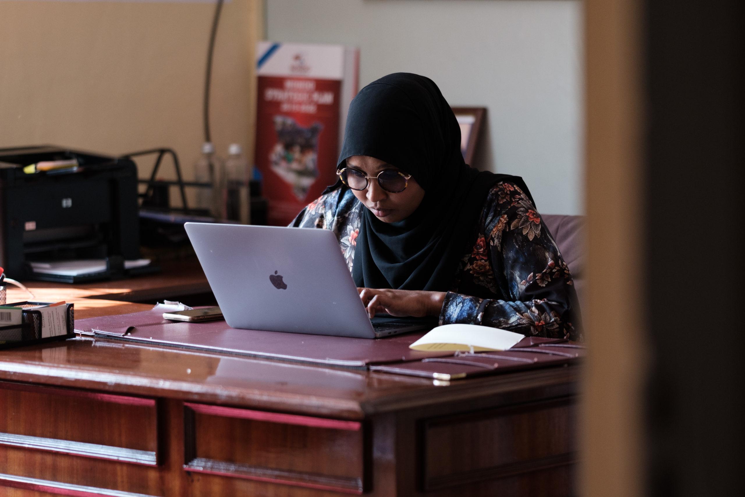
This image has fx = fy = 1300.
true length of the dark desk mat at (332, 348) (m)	0.72
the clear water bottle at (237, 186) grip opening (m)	0.06
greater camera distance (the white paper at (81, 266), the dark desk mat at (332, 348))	white paper
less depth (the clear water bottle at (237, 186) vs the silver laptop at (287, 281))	silver laptop
